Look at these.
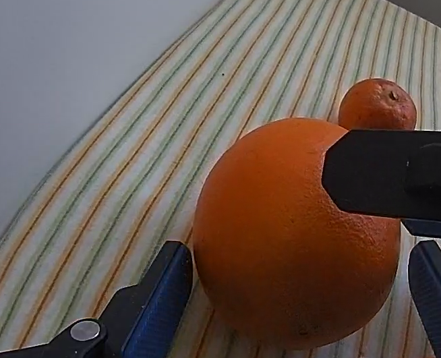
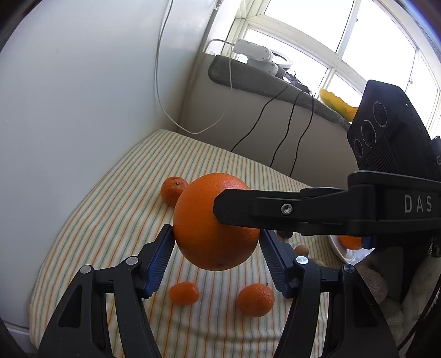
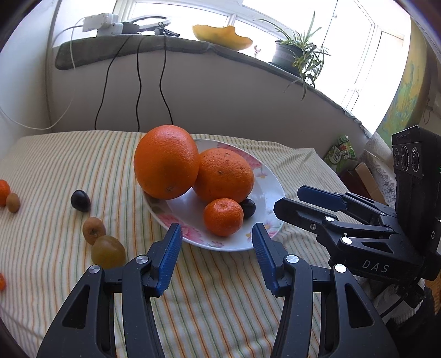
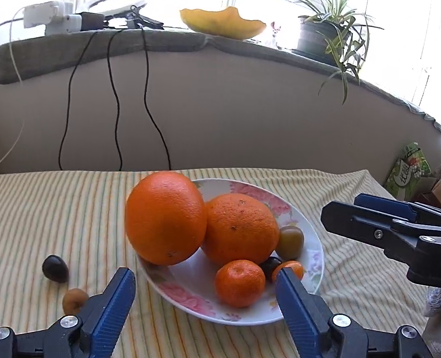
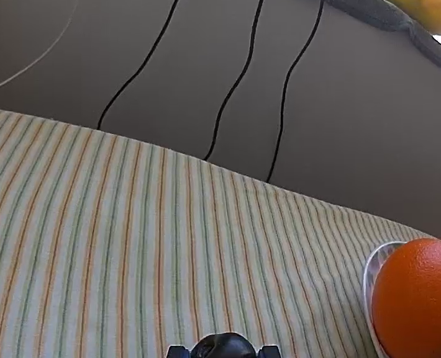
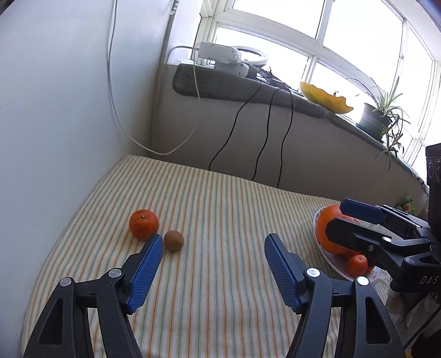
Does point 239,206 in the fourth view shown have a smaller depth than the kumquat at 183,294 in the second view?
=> No.
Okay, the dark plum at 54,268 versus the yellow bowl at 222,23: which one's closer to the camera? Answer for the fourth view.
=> The dark plum.
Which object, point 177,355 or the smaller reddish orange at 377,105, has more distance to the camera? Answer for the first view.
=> The smaller reddish orange at 377,105.
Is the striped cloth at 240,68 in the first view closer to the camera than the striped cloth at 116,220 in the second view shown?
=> No.
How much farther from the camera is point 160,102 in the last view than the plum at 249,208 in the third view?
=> 24.9cm.
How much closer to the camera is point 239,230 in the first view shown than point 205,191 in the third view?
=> 6.9cm.
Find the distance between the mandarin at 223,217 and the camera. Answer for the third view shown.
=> Roughly 14.6cm.
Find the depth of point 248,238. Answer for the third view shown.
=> Roughly 15.9cm.
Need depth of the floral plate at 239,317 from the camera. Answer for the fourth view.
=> Roughly 15.5cm.
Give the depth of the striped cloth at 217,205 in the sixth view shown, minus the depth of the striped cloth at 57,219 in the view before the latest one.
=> 10.2cm.
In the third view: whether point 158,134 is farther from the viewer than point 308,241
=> No.
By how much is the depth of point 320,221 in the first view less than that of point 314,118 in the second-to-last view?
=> 36.7cm.
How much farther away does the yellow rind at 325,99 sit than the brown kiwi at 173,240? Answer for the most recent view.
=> Roughly 23.3cm.
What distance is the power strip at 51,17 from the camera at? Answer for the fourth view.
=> Roughly 30.1cm.
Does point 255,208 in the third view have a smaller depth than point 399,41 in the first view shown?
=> Yes.
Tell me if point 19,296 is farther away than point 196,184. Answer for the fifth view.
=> No.
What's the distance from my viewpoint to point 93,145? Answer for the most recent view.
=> Roughly 22.5cm.
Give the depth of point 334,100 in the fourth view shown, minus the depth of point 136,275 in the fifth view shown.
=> 35.5cm.
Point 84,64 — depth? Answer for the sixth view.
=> Roughly 14.2cm.
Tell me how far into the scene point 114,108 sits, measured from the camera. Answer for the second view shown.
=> Roughly 17.8cm.
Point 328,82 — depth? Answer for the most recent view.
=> Roughly 102.3cm.
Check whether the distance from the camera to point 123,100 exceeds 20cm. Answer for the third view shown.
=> Yes.
